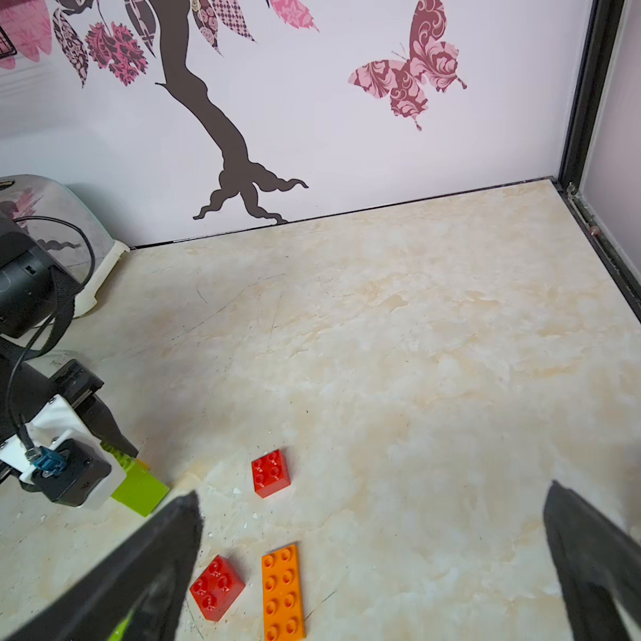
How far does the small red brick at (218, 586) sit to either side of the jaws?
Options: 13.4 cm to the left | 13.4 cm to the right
13.4 cm to the left

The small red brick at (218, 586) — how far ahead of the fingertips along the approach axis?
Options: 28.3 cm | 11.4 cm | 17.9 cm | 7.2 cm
11.4 cm

